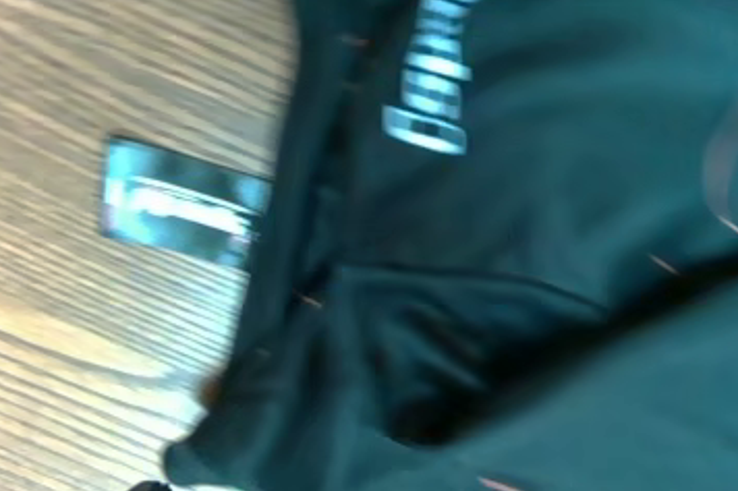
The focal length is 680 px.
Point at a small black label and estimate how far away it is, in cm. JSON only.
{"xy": [183, 206], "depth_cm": 19.1}
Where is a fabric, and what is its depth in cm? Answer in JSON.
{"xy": [589, 121], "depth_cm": 15.4}
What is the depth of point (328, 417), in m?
0.199
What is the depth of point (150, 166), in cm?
18.7
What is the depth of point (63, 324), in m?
0.219
